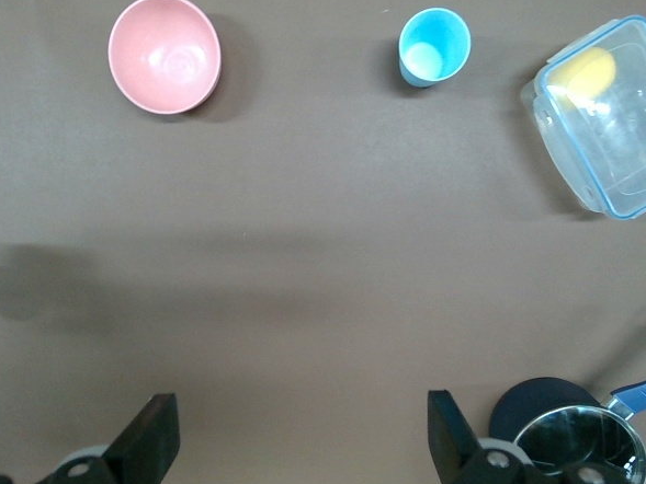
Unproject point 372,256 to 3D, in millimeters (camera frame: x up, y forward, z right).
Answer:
(-20, 572, 67)

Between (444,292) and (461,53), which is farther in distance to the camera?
(444,292)

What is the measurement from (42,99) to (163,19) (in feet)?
0.671

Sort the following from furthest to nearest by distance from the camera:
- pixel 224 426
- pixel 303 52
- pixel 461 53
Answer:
pixel 224 426, pixel 303 52, pixel 461 53

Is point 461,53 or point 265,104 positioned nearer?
point 461,53

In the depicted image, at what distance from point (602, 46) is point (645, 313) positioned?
354 millimetres

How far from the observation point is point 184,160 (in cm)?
56.9

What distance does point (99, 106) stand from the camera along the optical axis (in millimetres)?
566

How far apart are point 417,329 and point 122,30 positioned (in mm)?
528

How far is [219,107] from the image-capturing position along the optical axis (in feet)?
1.824

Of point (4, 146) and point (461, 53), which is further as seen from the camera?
point (4, 146)

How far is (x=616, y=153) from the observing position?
0.480 m

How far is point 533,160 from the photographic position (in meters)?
0.541

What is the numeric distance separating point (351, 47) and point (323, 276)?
0.983ft

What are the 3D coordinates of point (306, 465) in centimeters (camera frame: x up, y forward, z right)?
(-33.2, 62.4, -2.4)

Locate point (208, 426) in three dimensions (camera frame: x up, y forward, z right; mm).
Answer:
(-272, 624, -168)

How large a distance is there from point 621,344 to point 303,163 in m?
0.500

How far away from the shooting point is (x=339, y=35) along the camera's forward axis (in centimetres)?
53.5

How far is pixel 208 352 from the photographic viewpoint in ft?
1.989

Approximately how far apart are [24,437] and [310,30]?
2.368 ft

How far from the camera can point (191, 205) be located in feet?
1.892

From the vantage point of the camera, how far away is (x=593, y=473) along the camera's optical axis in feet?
0.305

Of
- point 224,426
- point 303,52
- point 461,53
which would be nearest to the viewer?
point 461,53
